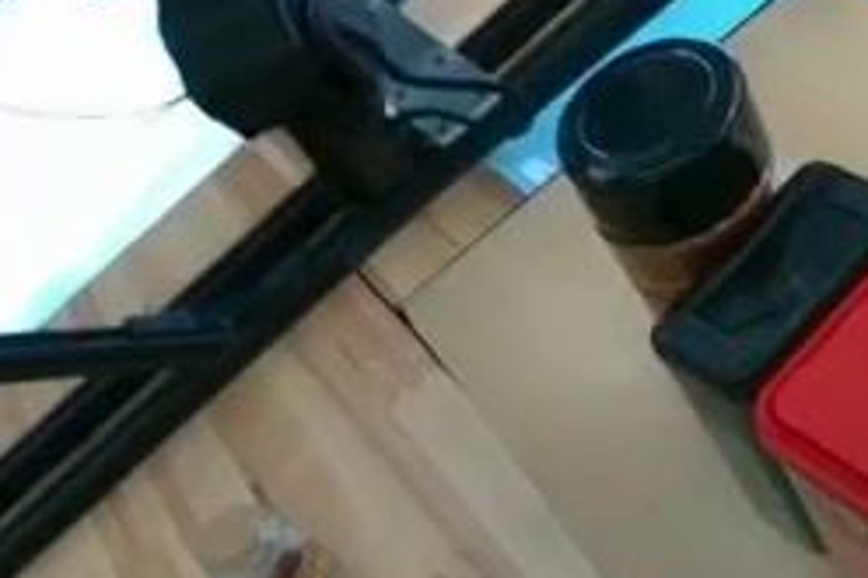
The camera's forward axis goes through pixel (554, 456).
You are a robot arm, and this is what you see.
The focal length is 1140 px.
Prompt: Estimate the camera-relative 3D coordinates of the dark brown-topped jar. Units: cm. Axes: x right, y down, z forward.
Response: [1.9, -6.3, 23.9]

